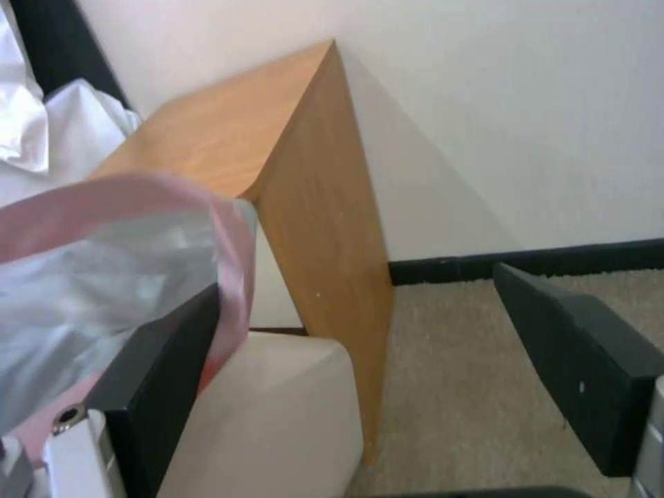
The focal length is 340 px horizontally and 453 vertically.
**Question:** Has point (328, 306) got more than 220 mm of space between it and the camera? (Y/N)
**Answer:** Y

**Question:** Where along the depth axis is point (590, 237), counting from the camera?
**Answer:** about 617 mm

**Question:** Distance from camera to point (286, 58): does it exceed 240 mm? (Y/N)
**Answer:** Y

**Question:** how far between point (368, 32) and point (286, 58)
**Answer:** about 143 mm

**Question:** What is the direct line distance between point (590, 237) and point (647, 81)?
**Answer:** about 220 mm

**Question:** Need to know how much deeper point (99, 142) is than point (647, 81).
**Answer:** about 175 mm

